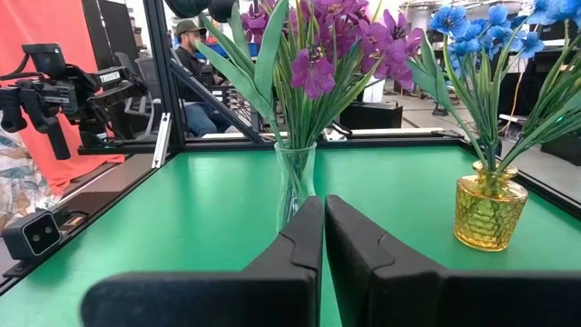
**Question:** depth from camera for point (361,231)
Tell me briefly.
**Answer:** Estimated at 7.4 centimetres.

**Question:** Figure out whether point (138,175) or point (487,22) is nearer the camera. Tell me briefly.
**Answer:** Point (487,22) is closer.

**Question:** Point (266,159) is how far from the camera? Tell me briefly.
**Answer:** Point (266,159) sits about 69.2 centimetres away.

**Question:** Tell me how far into the scene point (120,58) sits, measured from the camera. Tell me briefly.
**Answer:** Close to 346.1 centimetres.

**Question:** Please report the distance between the lens and point (24,187). Tell me briefly.
**Answer:** Point (24,187) sits about 229.9 centimetres away.

